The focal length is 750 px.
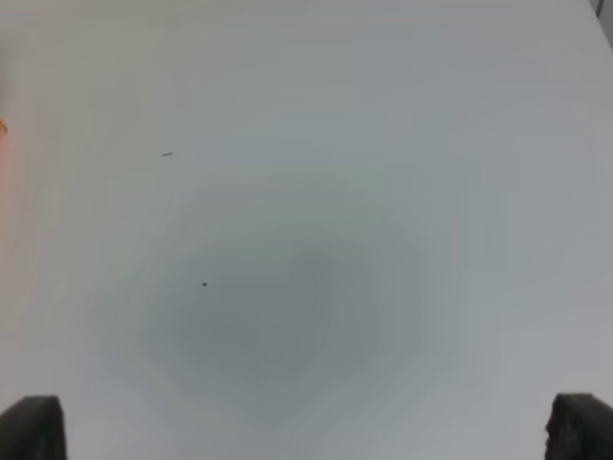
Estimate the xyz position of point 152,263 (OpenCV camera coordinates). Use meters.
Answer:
(-0.093, 0.020, 0.454)

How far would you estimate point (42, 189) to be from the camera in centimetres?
50.1

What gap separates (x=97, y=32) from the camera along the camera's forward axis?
624mm

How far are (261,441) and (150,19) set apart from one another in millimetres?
398

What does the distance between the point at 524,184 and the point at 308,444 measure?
227 mm

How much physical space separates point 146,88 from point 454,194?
0.803 feet

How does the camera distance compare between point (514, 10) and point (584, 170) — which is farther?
point (514, 10)

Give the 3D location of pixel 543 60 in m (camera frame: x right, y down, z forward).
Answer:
(0.175, -0.125, 0.579)

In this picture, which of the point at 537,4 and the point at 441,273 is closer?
the point at 441,273

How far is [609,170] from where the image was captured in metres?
0.499

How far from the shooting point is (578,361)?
402mm

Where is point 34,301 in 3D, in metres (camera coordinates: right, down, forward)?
(-0.159, 0.041, 0.437)

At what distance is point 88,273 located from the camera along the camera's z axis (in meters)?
0.450

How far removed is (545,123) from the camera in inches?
20.91

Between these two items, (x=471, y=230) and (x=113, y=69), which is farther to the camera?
(x=113, y=69)

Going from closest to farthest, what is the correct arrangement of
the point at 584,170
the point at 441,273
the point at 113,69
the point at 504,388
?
the point at 504,388
the point at 441,273
the point at 584,170
the point at 113,69

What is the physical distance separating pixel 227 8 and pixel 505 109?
0.820 ft

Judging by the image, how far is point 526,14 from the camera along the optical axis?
0.622 metres

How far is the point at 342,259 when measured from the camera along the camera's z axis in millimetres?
453

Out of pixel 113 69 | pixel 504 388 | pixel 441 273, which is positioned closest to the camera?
pixel 504 388

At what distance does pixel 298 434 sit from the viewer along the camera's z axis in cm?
37.6

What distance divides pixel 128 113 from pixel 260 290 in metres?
0.194
